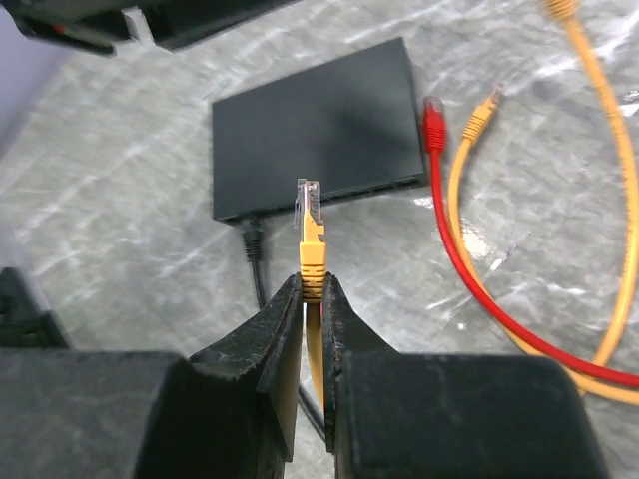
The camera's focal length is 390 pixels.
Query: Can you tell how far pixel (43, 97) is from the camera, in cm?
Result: 45.9 cm
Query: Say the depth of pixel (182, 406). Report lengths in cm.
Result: 3.3 cm
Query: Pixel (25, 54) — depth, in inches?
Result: 17.9 in
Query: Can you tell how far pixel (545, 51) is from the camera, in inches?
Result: 9.8 in
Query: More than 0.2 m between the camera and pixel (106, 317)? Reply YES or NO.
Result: YES
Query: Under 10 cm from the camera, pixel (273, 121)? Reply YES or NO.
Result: NO
